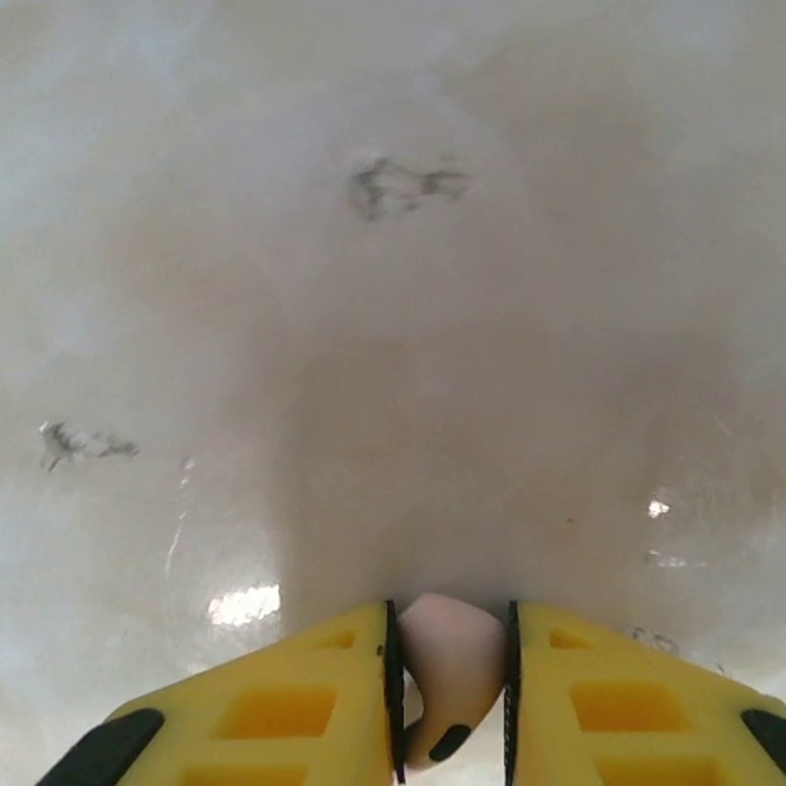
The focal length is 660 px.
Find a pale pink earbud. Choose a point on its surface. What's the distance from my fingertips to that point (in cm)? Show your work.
Where the fingertips would meet: pixel (455, 640), depth ≈ 9.3 cm
Pale pink earbud: pixel (448, 676), depth ≈ 8.6 cm
Forward = object depth - fingertip depth = 8.6 - 9.3 = -0.7 cm
Right of the fingertips ≈ -0.1 cm
Down from the fingertips ≈ 0.2 cm
Distance = sqrt(forward^2 + right^2 + down^2) = sqrt((-0.7)^2 + (-0.1)^2 + 0.2^2) = 0.7 cm
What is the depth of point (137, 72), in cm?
7.4
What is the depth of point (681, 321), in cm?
8.1
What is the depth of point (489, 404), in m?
0.084
